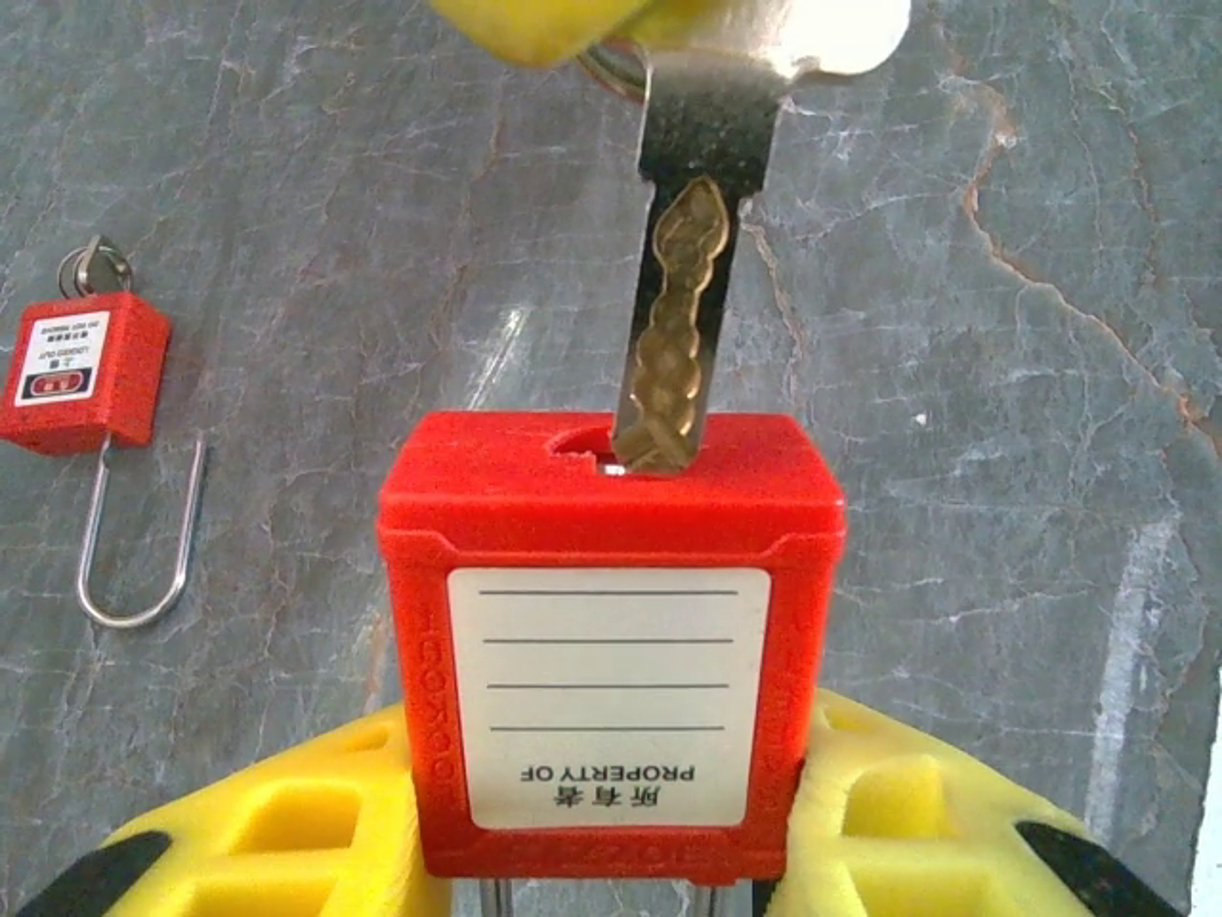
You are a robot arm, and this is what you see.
> Does the white label at pixel (608,682) stretch wider than 1.3 cm? Reply YES or NO.
YES
> What is the true 3D distance from the red lock at pixel (613,635) to the key at pixel (715,71)?
4.4 cm
> Looking at this photo, what's the depth of the white label at pixel (608,682)?
6.5 cm
> The red lock at pixel (613,635) less wide than 2 cm? Reply YES or NO.
NO
